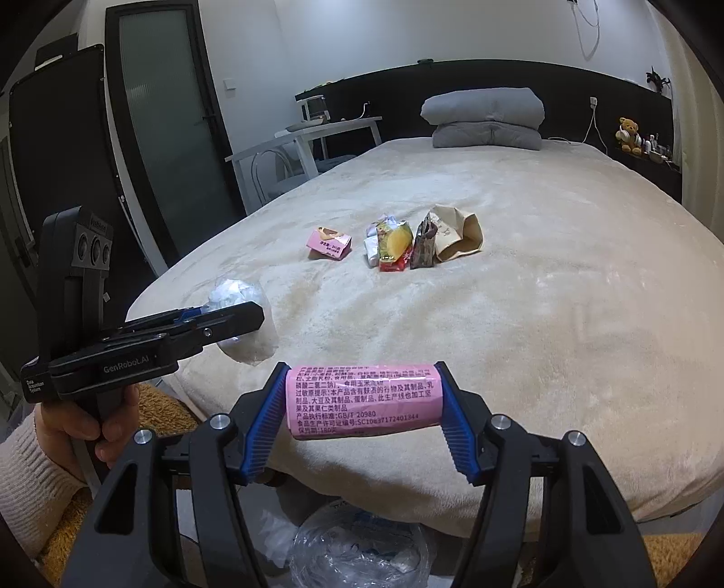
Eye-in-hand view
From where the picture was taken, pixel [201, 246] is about 629 mm away.
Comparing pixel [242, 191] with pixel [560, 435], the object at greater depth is pixel [242, 191].
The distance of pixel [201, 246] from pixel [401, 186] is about 550 mm.
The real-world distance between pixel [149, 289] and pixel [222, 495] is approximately 629 mm.
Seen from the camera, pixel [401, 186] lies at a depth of 696 mm.
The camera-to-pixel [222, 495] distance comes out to 46 mm.
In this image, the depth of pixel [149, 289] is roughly 493 mm.
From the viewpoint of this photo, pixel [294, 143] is 1131 mm away.
